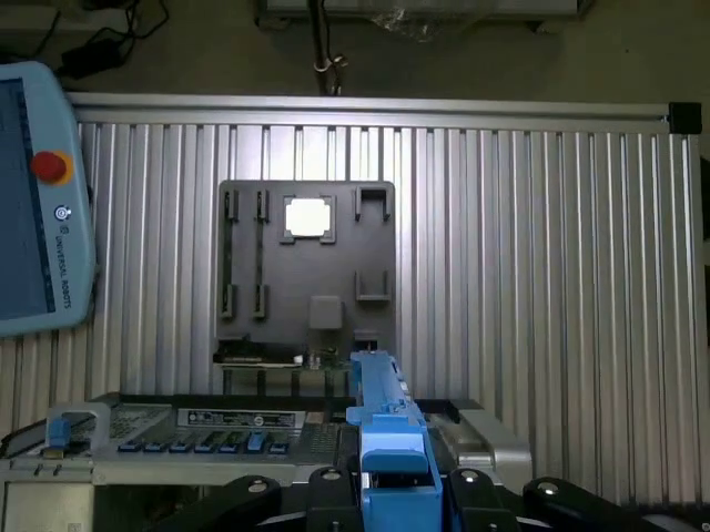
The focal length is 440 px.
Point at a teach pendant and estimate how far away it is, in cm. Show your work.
Location: (39, 200)
Edge pixels: (47, 67), (47, 329)
Size in pixels = 329 - 67 = 262 px
Physical size ~ 28.9 cm
Distance from the camera = focal length * physical size / size in pixels = 440 * 28.9 / 262 = 48.5 cm
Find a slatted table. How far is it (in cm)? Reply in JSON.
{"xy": [533, 278], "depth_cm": 52.1}
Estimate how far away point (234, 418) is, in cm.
48.3
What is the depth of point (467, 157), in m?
0.528
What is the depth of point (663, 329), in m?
0.521
